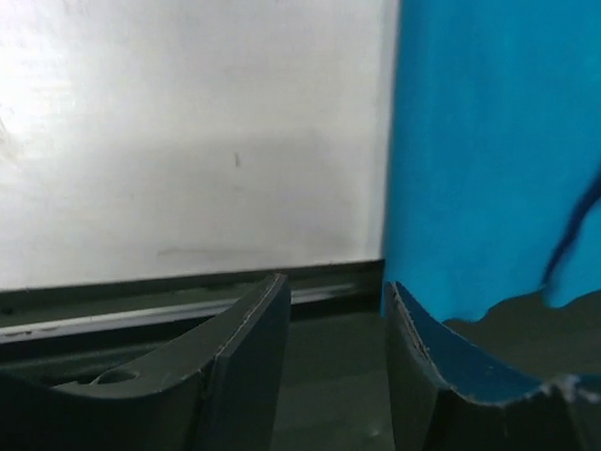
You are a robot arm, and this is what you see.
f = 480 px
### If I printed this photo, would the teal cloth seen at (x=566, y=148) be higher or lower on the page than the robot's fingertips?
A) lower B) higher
B

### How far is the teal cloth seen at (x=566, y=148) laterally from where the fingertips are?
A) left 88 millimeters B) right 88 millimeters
B

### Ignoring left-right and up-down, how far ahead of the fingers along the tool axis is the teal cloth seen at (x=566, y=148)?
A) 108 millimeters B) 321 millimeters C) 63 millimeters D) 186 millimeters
C

